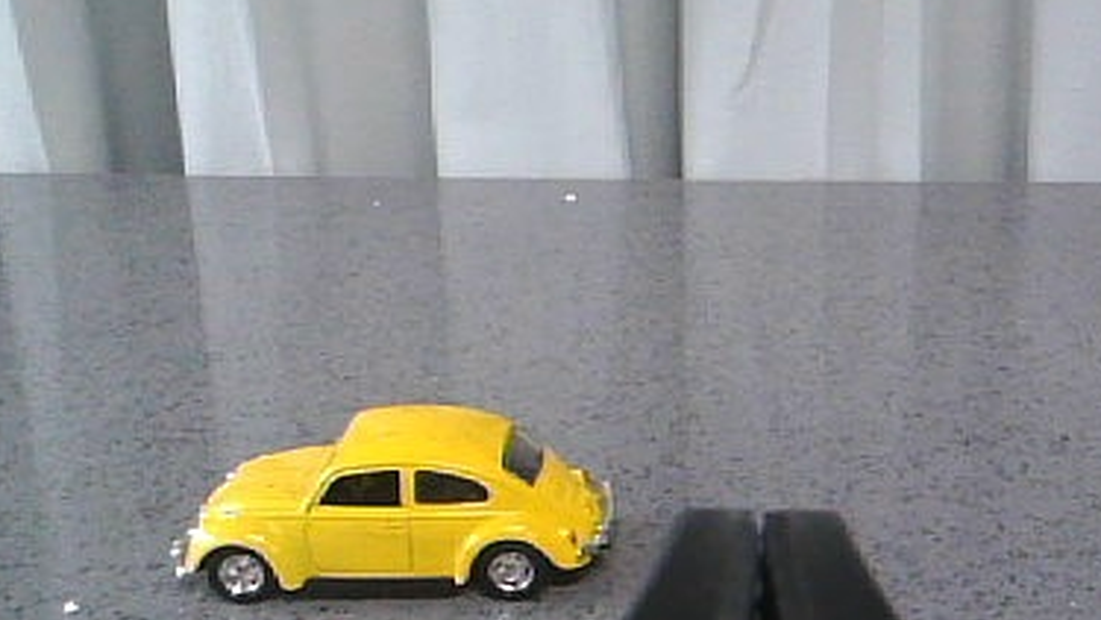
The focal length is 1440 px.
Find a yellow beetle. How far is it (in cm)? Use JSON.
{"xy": [430, 492], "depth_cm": 36.7}
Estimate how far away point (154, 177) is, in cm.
76.4
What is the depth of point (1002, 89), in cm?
76.4
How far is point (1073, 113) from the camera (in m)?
0.75
